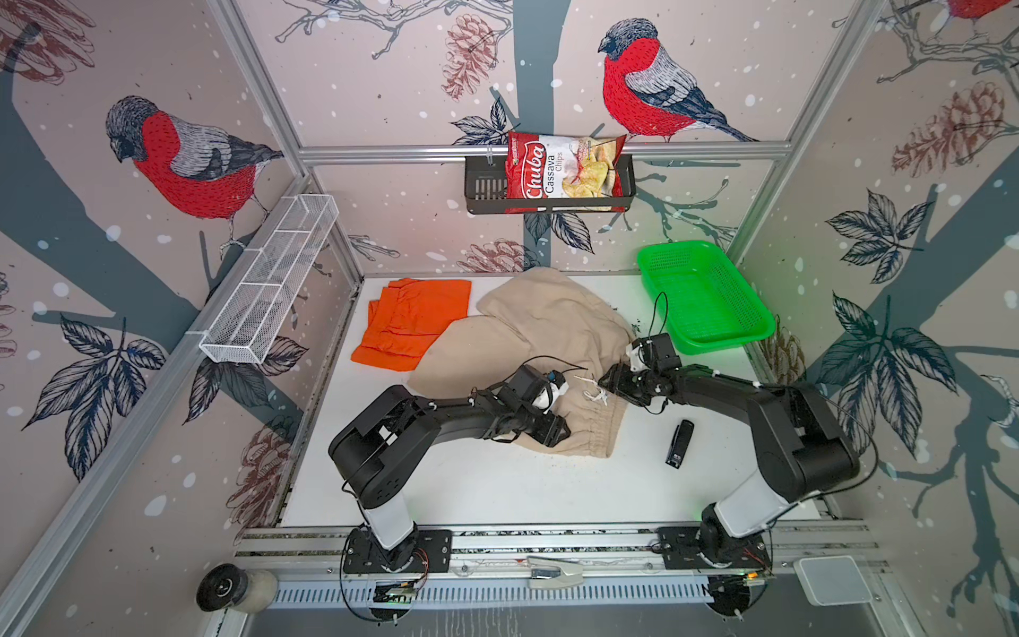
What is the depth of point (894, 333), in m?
0.70
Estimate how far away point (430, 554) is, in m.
0.74
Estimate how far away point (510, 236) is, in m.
1.18
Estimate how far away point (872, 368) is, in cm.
74.6
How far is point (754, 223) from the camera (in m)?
1.09
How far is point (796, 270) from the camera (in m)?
0.94
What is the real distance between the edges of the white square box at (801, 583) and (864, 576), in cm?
11.9
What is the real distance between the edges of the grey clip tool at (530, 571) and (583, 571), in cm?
9.7
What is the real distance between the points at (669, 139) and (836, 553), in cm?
95.0
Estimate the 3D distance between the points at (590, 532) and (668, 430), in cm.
29.6
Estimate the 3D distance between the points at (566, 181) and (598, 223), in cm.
28.3
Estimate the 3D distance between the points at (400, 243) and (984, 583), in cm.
137.4
